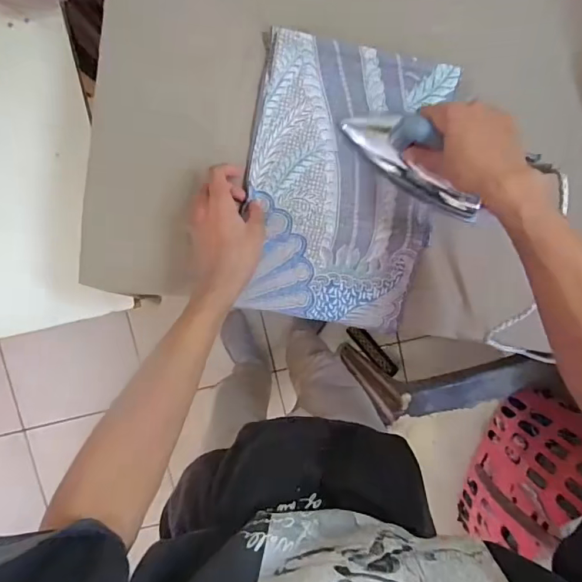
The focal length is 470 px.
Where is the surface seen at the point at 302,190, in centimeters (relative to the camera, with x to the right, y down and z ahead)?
(1.4, -12.6, 58.7)

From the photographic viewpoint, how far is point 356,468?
0.555 metres

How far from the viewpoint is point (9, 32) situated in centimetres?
67.8

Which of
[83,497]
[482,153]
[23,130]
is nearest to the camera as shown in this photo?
[83,497]

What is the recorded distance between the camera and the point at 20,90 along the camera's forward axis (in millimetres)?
704

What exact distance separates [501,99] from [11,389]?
5.108 feet

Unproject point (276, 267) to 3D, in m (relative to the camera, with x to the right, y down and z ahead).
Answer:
(-0.018, -0.030, 0.596)

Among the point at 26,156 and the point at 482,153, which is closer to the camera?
the point at 482,153

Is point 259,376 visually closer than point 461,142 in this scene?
No

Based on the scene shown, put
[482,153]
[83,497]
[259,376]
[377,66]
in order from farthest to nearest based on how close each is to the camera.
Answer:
[259,376]
[377,66]
[482,153]
[83,497]

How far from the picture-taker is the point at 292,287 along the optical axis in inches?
23.60

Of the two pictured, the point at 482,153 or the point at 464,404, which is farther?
the point at 464,404

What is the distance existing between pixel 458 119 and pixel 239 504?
451mm

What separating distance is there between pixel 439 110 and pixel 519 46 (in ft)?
0.685

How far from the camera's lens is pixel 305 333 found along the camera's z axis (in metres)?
1.441

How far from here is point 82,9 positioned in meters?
0.730

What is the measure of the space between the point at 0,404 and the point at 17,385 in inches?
3.41

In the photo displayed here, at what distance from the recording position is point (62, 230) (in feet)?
2.466

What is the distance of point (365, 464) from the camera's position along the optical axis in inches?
22.39

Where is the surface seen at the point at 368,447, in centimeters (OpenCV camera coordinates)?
(10.0, 20.2, 60.1)

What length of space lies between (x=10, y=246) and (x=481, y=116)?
740 millimetres

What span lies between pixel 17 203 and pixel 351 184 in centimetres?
56.0

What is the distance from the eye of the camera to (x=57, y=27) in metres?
0.672
